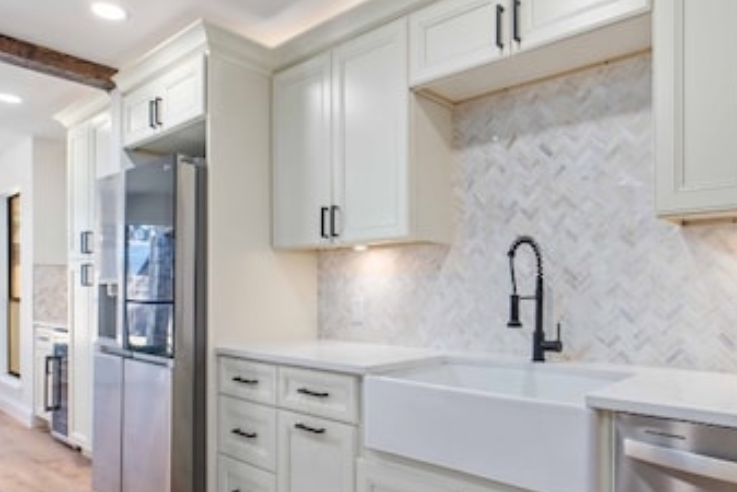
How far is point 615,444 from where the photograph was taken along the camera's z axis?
4.82ft

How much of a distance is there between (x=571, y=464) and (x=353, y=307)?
175 cm

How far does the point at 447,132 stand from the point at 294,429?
5.03 ft

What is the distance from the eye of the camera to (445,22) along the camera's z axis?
7.69ft

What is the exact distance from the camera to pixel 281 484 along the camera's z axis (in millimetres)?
2445

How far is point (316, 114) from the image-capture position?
9.55 feet

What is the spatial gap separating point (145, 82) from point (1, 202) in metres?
3.57

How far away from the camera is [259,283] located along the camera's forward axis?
3071mm

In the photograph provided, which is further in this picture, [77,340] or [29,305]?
[29,305]

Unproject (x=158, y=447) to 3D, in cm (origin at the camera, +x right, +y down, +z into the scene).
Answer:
(-105, 102, 275)

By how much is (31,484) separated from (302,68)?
122 inches

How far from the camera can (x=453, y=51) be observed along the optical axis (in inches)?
90.7

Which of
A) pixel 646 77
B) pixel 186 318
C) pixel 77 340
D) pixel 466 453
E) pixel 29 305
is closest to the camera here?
pixel 466 453

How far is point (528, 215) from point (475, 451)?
109cm

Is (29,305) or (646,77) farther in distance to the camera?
(29,305)

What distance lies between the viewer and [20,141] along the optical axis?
5427mm

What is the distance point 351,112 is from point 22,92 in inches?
111

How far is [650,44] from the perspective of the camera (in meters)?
2.05

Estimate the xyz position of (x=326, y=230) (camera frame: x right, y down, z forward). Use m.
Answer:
(-0.20, -0.06, 2.80)

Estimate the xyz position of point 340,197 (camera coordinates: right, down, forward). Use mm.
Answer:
(-134, -222, 2764)

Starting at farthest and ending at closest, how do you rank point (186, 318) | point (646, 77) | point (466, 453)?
point (186, 318) → point (646, 77) → point (466, 453)

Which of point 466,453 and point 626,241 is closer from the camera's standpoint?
point 466,453

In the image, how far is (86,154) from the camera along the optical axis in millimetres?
4266
